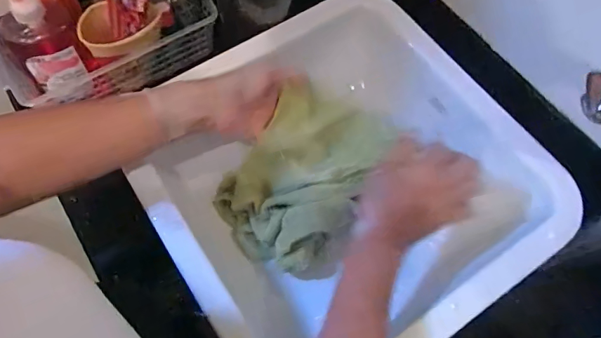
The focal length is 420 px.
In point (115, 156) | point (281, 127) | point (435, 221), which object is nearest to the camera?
point (115, 156)

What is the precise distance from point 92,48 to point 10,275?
0.39 m

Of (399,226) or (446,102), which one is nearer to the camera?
(399,226)

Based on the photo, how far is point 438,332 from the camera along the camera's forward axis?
1.284 feet

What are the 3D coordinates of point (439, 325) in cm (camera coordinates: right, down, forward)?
(12.7, 14.4, 39.5)

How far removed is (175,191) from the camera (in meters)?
0.51

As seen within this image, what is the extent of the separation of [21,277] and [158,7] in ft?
1.42

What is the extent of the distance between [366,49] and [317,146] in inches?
5.64

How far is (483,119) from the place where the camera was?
1.695ft

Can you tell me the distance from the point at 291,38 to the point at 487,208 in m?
0.32

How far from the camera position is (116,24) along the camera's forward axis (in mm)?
541

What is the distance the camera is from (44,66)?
529mm

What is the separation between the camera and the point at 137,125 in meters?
0.39

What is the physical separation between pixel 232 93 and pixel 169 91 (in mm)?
67

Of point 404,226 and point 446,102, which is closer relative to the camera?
point 404,226

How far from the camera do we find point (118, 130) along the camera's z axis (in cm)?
38.5

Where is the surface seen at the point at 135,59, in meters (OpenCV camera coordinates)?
(-0.228, -0.150, 0.576)

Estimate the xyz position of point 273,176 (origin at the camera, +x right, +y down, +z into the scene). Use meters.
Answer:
(-0.032, 0.009, 0.499)

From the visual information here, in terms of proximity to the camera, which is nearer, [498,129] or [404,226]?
[404,226]

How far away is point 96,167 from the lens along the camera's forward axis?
391mm

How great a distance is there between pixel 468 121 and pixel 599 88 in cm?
24.8

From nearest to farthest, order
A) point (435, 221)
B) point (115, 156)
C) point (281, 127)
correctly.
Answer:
point (115, 156) → point (435, 221) → point (281, 127)

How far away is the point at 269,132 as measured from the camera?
493 millimetres
